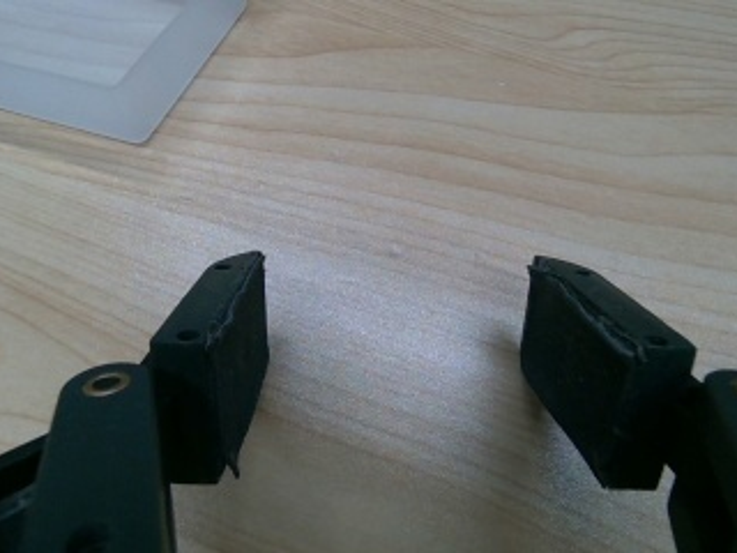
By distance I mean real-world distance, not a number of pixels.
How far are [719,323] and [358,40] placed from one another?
12.8 cm

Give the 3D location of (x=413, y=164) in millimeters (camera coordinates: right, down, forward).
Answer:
(12, -30, 135)

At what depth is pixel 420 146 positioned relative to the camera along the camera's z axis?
0.14m

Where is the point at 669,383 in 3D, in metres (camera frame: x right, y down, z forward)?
(0.039, 0.014, 0.066)

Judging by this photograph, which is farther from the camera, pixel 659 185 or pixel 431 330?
pixel 659 185

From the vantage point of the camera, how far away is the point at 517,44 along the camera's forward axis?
16.1 centimetres

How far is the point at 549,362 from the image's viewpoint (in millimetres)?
85

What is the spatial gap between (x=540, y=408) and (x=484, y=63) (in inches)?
4.20

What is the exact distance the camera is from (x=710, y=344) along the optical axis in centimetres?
11.3

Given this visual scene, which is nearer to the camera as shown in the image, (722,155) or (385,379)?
(385,379)

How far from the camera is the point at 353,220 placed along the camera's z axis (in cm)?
12.6

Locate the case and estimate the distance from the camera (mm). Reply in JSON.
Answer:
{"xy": [100, 70], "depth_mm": 149}

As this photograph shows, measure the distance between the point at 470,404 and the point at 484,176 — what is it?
6.1 cm

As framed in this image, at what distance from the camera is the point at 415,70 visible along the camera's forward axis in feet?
0.50

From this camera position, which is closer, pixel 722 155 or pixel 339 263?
pixel 339 263

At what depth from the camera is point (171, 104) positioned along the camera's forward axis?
0.14 meters

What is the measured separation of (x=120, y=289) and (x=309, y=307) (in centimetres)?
4.4

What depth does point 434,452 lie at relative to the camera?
0.326 ft
